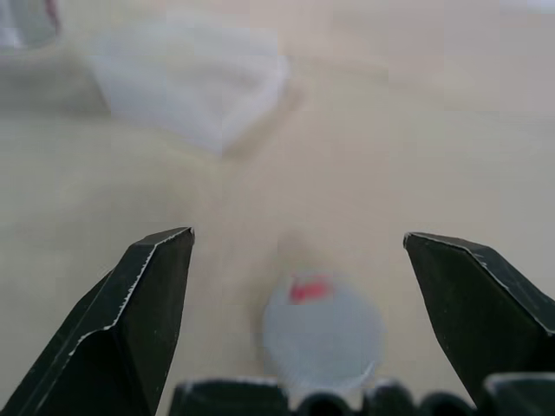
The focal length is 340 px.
Q: is the camera less than 21 centimeters away from the spot at pixel column 174, row 257
A: Yep
Q: Range to the lid at column 321, row 333? Reply in plain English.
A: Maybe 14.2 centimeters.
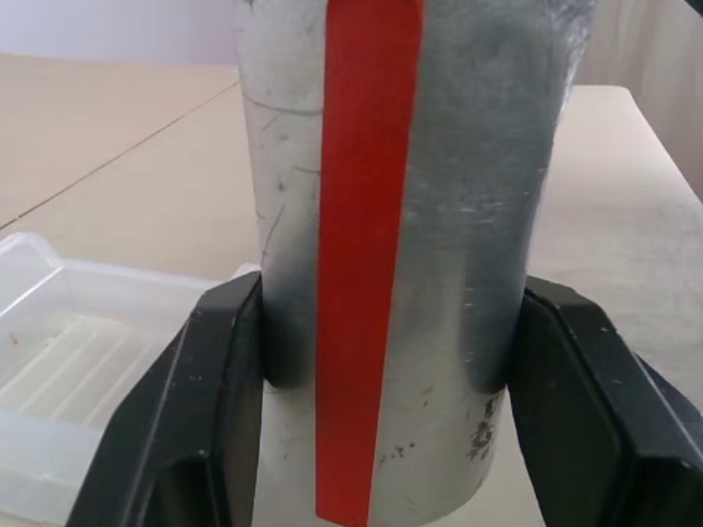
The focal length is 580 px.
Q: is the camera less than 9 centimeters away from the spot at pixel column 419, row 172
A: Yep
Q: Range to the spot at pixel column 338, row 159? Reply in plain English.
A: Maybe 6.8 centimeters.
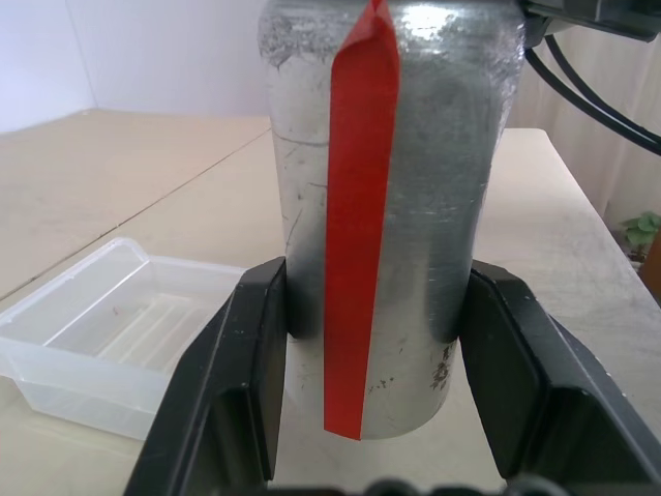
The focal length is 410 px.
Q: is the camera less than 30 centimeters away from the spot at pixel column 107, row 350
A: Yep
Q: Range to the silvery-grey jar at column 388, row 205? Reply in plain English.
A: Maybe 6.9 centimeters.
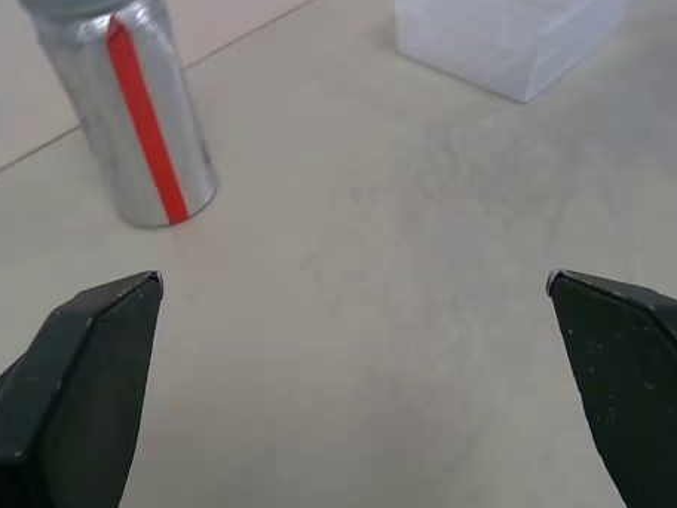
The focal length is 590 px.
Q: is the camera less than 40 centimeters away from the spot at pixel column 339, row 211
A: Yep
Q: Range to the spot at pixel column 321, row 278? Reply in plain English.
A: Maybe 23.0 centimeters.
